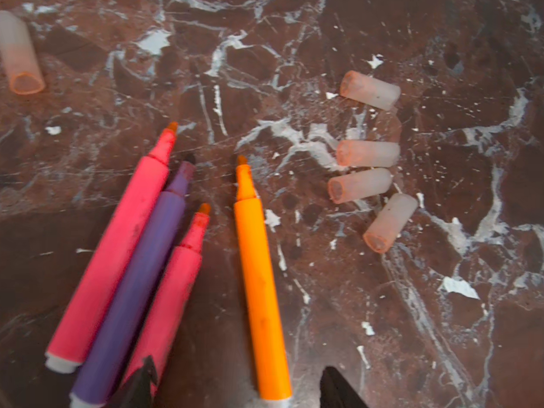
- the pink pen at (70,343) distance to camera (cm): 12
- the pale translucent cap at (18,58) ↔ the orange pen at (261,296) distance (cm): 17
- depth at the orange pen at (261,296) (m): 0.15
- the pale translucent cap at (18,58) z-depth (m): 0.15
